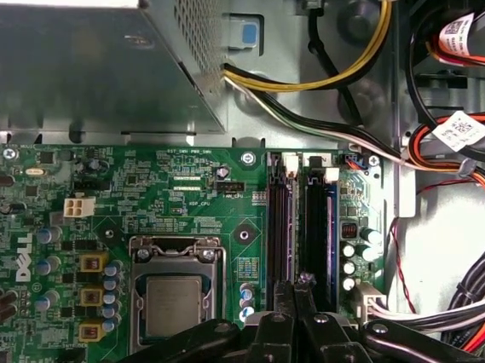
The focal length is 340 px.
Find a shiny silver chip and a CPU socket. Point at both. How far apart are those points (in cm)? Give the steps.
Shiny silver chip: at (173, 296), depth ≈ 18.2 cm
CPU socket: at (179, 277), depth ≈ 18.4 cm
Gap across the image ≈ 1.1 cm
Depth gap = 18.4 − 18.2 = 0.2 cm
Total distance = √(gap across the image² + depth gap²) = √(1.1² + 0.2²) = 1.1 cm
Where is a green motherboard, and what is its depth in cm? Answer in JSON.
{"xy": [131, 245], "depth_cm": 18.6}
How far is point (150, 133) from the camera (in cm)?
19.7
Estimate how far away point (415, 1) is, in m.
0.207
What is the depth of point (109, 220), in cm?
18.8
